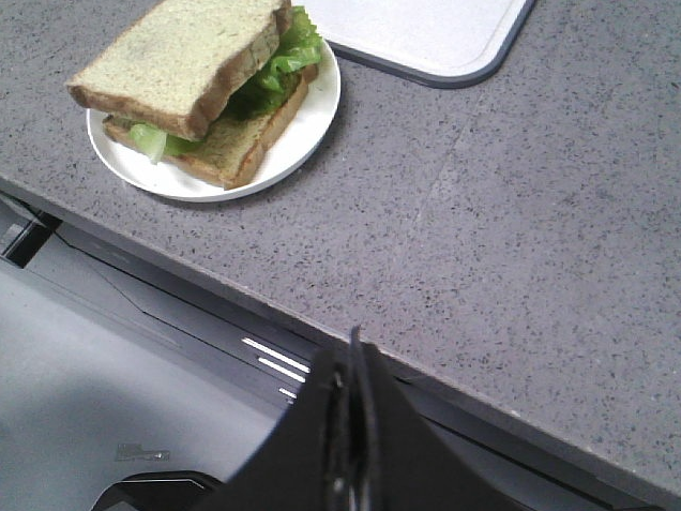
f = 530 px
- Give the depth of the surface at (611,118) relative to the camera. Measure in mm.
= 371
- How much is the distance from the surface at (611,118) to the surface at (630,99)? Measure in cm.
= 2.3
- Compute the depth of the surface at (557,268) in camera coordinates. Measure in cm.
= 32.2
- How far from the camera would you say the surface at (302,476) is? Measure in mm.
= 69
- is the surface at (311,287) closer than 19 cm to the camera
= No
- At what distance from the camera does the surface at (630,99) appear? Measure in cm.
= 37.7
